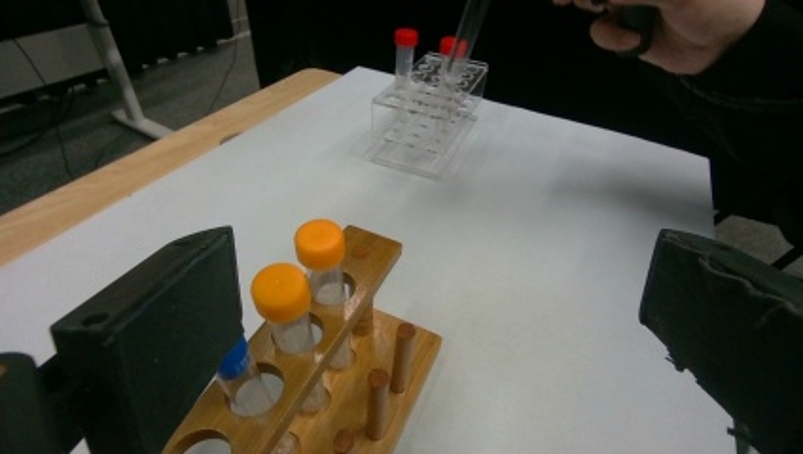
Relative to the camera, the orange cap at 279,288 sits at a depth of 6 inches.
